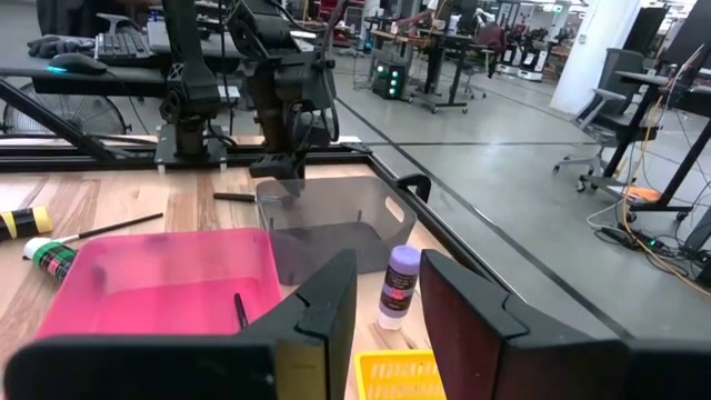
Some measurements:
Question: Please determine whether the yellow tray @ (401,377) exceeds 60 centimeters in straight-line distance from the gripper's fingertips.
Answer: Nope

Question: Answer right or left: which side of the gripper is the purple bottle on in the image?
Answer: Right

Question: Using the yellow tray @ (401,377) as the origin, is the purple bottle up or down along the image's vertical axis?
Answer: Up

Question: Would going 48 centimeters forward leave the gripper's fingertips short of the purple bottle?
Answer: Nope

